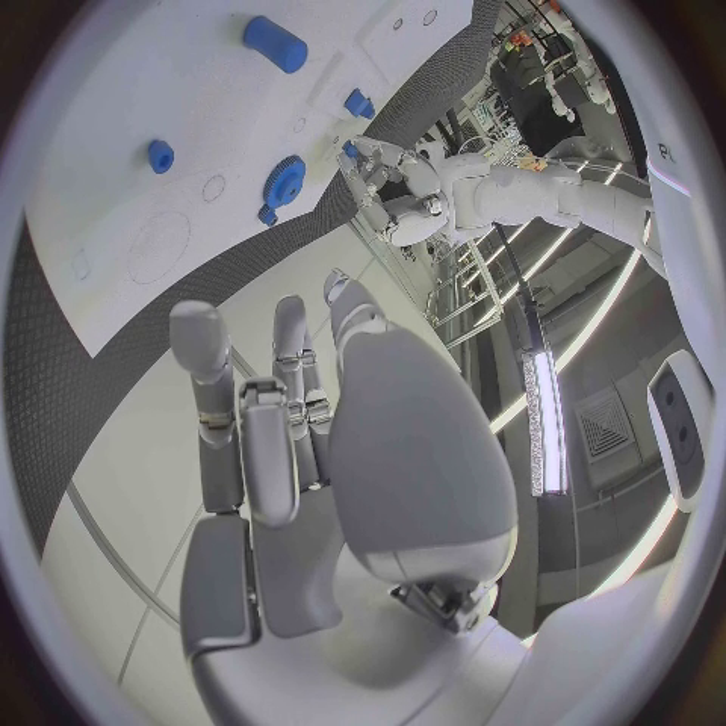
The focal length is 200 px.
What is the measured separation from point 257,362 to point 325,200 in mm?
799

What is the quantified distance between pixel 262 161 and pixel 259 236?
0.139 meters

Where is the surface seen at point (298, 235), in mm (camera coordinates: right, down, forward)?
(-127, -227, 413)

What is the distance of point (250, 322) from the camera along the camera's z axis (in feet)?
3.109

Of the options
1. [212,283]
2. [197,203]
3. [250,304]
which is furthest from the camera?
[250,304]

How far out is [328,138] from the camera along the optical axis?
202mm

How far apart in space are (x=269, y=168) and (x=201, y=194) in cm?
8.2

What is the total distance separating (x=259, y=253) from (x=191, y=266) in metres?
0.162

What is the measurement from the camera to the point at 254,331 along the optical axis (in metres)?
0.958

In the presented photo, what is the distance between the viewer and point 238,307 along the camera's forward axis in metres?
0.916

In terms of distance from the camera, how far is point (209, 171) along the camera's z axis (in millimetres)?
112

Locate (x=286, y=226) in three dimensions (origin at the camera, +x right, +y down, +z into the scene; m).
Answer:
(-0.127, -0.201, 0.333)

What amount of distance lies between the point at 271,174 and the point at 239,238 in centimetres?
8.3

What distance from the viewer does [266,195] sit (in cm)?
19.6

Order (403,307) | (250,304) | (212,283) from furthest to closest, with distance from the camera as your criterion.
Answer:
(403,307)
(250,304)
(212,283)

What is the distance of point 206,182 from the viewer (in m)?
0.118

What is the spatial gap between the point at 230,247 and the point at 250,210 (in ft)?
0.160

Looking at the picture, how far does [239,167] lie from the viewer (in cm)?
13.7

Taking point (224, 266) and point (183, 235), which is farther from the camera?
point (224, 266)

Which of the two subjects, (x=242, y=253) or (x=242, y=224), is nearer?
(x=242, y=224)

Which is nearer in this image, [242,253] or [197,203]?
[197,203]

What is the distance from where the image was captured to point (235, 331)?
0.910 meters

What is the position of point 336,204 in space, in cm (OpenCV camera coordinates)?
(-4.8, -31.5, 45.3)
